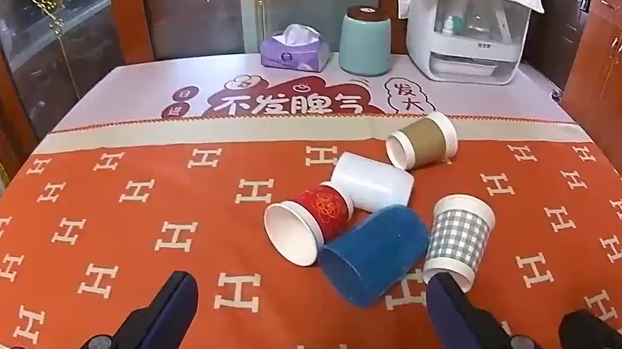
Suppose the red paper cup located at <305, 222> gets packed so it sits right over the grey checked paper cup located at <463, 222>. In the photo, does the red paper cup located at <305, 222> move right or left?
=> right
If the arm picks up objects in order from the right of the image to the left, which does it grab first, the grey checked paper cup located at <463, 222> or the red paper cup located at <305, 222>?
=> the grey checked paper cup
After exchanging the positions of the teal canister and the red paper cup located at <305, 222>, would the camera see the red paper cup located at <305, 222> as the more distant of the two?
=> yes
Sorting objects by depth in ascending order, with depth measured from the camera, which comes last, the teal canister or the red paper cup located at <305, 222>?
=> the teal canister
